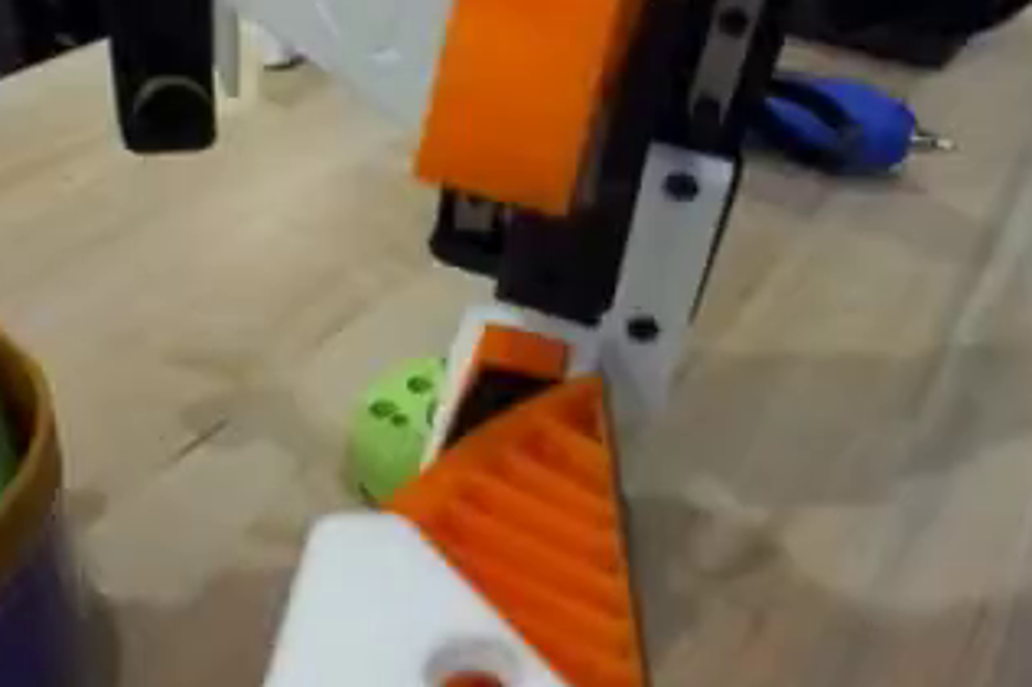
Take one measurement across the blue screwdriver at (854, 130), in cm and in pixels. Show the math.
Actual span ≈ 4.7 cm
Opposite edges: (837, 174), (870, 90)
Apparent span = sqrt((870 - 837)^2 + (174 - 90)^2) = 90 px
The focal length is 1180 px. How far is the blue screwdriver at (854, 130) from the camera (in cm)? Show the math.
Depth = focal length * actual span / apparent span = 1180 * 4.7 / 90 = 61.6 cm
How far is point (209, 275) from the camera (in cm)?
52.3
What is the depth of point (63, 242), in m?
0.54
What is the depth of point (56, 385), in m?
0.45
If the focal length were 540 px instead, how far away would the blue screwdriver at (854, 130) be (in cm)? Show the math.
Depth = focal length * actual span / apparent span = 540 * 4.7 / 90 = 28.2 cm
